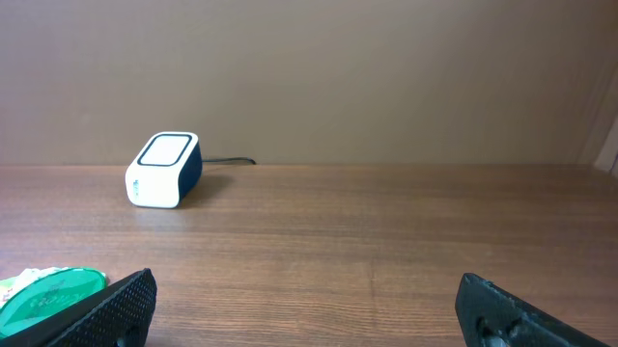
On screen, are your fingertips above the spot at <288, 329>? Yes.
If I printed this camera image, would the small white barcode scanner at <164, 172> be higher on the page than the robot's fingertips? Yes.
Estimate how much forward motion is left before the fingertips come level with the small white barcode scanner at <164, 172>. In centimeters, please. Approximately 36.2cm.
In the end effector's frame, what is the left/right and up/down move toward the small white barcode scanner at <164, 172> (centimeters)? Move the gripper 21.9cm to the left and 12.7cm down.
